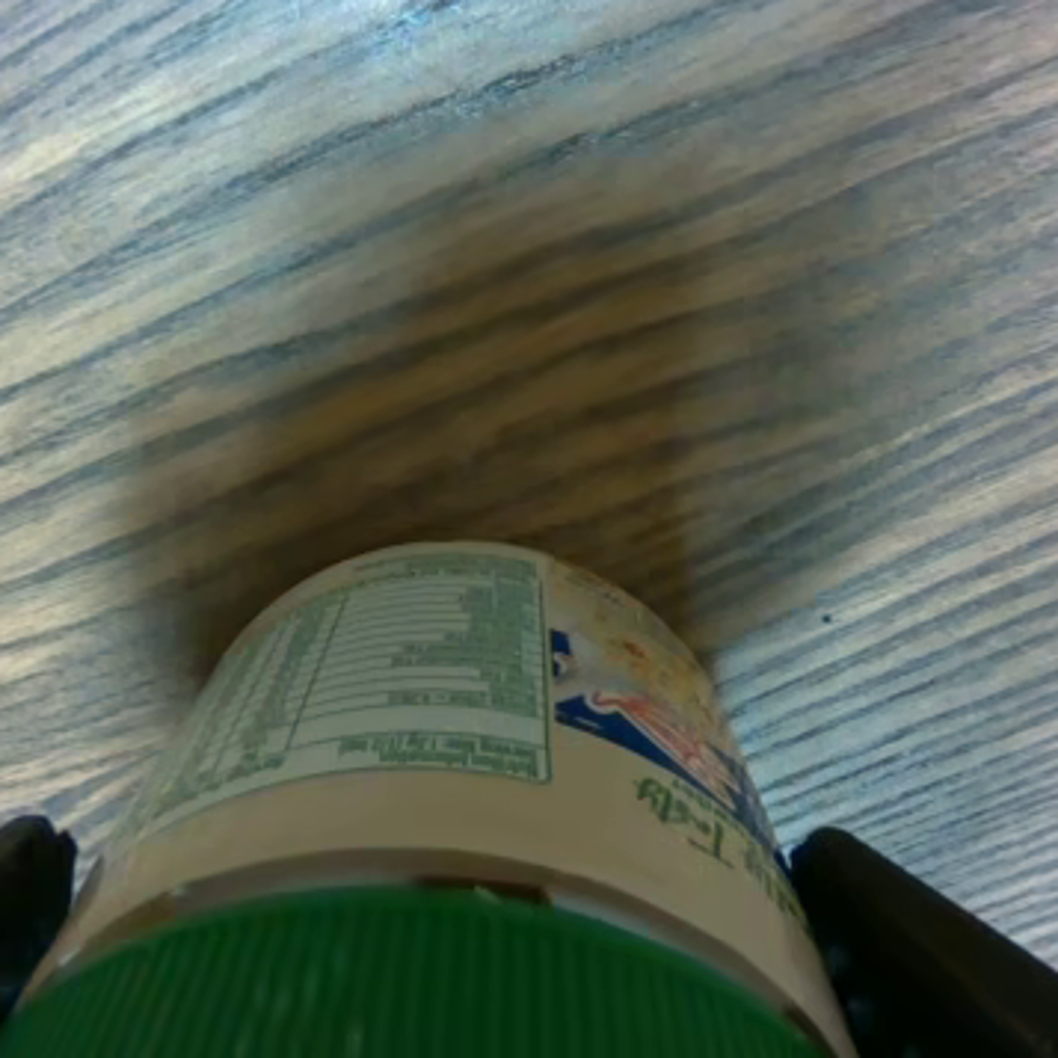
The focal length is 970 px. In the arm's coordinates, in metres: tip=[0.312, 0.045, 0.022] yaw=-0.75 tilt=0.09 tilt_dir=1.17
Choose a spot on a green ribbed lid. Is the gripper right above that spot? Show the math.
Green ribbed lid: pixel (363, 970)
Going straight down, the gripper lands at: (458, 710)
Gap right in the picture ≈ -0.004 m
Gap up in the picture ≈ 0.020 m (as if seen from straight overhead; perspective puts the point's pixel below the landing spot)
Picture right, in the arm's axes = (cos(yaw), sin(yaw)) = (cos(-0.75), sin(-0.75)) = (0.732, -0.682)
Picture up, in the arm's axes = (-sin(yaw), cos(yaw)) = (0.682, 0.732)
Move = gap right × picture right + gap up × picture up = -0.004 × (0.732, -0.682) + 0.020 × (0.682, 0.732) = (0.011, 0.017) m
Goal = tip + move = (0.312, 0.045) + (0.011, 0.017) = (0.323, 0.062) m
Length of the move = √(0.011² + 0.017²) = 0.02025 m
Lined up (within 0.02 m)? 0.02025 ≥ 0.02, so no
